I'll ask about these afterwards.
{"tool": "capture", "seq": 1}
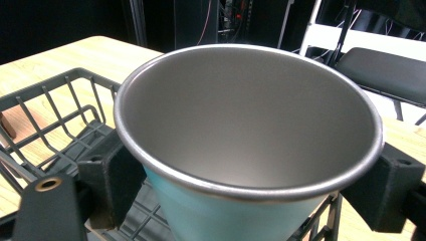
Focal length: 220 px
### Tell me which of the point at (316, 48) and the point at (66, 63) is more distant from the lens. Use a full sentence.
Ranking the point at (316, 48) and the point at (66, 63) by depth, the farther comes out as the point at (316, 48).

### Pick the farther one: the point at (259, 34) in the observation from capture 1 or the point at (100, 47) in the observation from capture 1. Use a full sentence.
Comparing the point at (100, 47) in the observation from capture 1 and the point at (259, 34) in the observation from capture 1, the more distant object is the point at (259, 34) in the observation from capture 1.

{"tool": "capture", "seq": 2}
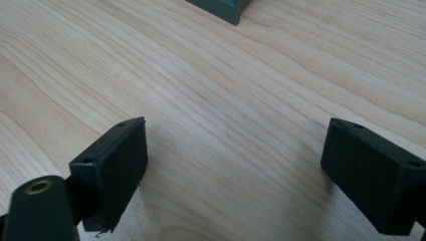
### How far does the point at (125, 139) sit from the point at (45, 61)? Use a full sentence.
The distance separating the point at (45, 61) and the point at (125, 139) is roughly 4.0 inches.

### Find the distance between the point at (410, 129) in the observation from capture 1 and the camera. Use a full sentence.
From the lens, the point at (410, 129) in the observation from capture 1 is about 12.4 inches away.

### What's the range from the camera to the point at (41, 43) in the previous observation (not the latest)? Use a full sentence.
Along the camera's viewing axis, the point at (41, 43) in the previous observation (not the latest) is 39.1 inches out.

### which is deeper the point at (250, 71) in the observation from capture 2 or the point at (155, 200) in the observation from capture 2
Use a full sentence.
Of the point at (250, 71) in the observation from capture 2 and the point at (155, 200) in the observation from capture 2, the more distant from the viewpoint is the point at (250, 71) in the observation from capture 2.

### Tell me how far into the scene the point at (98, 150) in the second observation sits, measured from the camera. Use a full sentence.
In camera coordinates, the point at (98, 150) in the second observation has a depth of 2.5 inches.

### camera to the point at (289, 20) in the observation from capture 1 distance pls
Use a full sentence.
From the lens, the point at (289, 20) in the observation from capture 1 is about 69.5 inches away.

